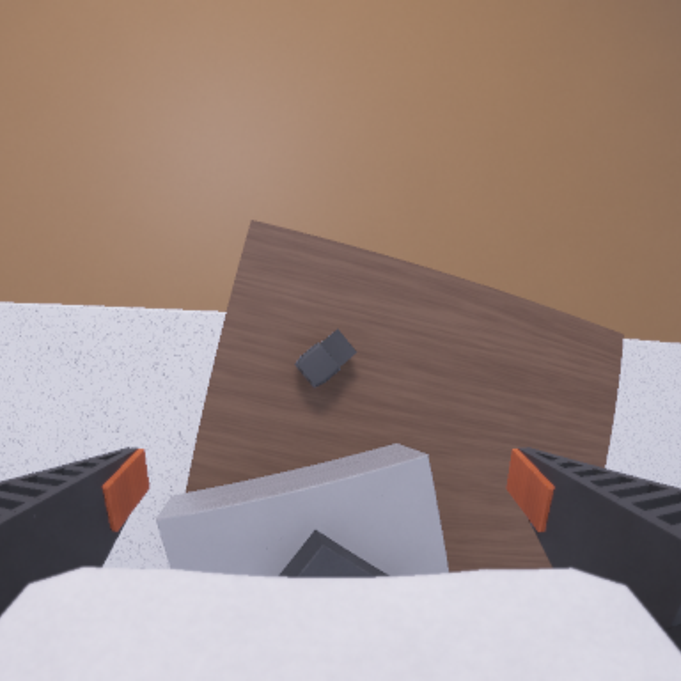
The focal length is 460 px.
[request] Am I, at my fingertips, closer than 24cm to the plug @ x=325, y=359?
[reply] yes
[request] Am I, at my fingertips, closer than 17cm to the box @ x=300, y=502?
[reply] yes
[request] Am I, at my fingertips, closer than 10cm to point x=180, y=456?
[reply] no
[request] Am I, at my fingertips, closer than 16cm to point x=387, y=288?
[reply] no
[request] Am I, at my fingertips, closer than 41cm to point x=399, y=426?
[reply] yes
